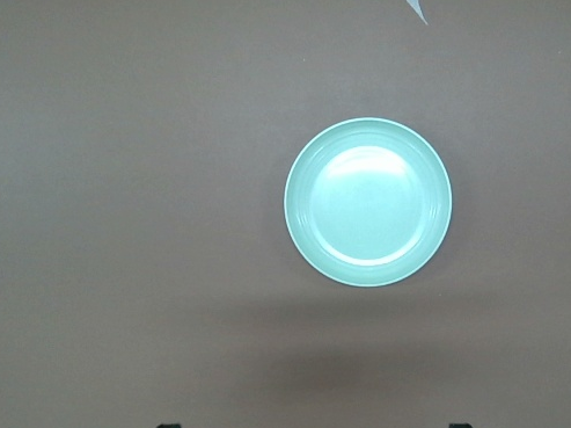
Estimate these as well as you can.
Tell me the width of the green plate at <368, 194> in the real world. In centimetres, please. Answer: Roughly 19.6cm.
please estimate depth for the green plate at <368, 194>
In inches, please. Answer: 21.6in.
